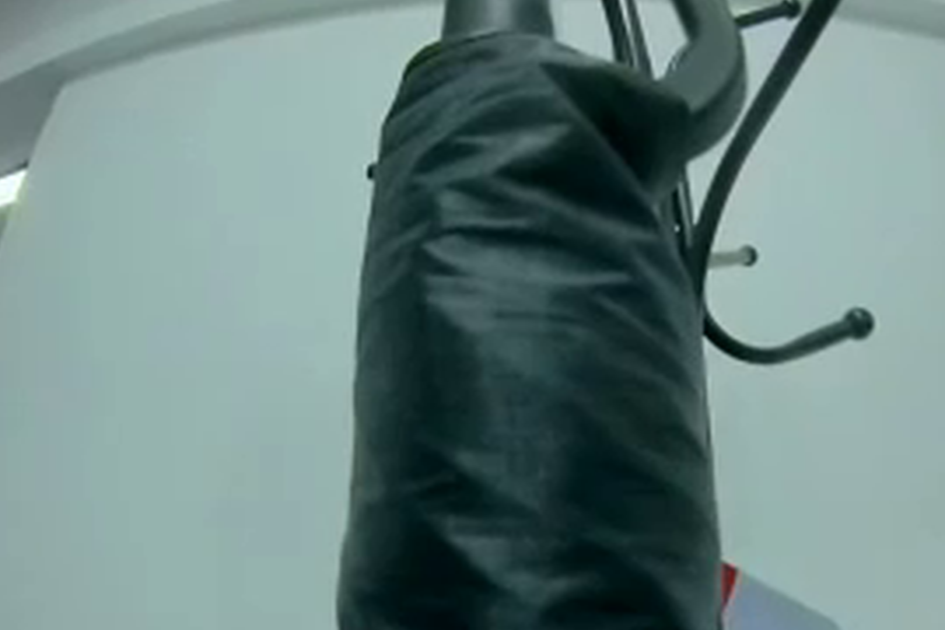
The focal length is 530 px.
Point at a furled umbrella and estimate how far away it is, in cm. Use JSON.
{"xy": [537, 505], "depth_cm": 7.6}
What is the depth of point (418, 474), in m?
0.081
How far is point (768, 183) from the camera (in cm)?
73.2
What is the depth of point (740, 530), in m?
0.588
